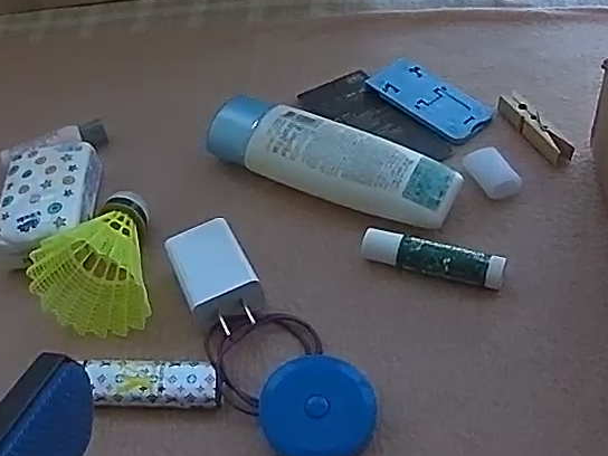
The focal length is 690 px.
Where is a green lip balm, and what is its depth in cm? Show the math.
Location: (435, 259)
Edge pixels: (362, 242), (503, 276)
Size in the image = √((503 − 362)² + (276 − 242)²) = 145 px
Real size ≈ 7.1 cm
Depth = focal length × real size / size in the image = 690 × 7.1 / 145 = 33.8 cm
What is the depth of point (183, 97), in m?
0.445
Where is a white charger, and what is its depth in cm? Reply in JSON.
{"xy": [215, 267], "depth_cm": 31.9}
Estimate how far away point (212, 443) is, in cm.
27.8
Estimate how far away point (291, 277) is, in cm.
34.1
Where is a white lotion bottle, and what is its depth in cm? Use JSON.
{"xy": [338, 161], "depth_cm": 36.0}
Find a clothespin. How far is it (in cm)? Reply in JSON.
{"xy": [535, 131], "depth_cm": 39.1}
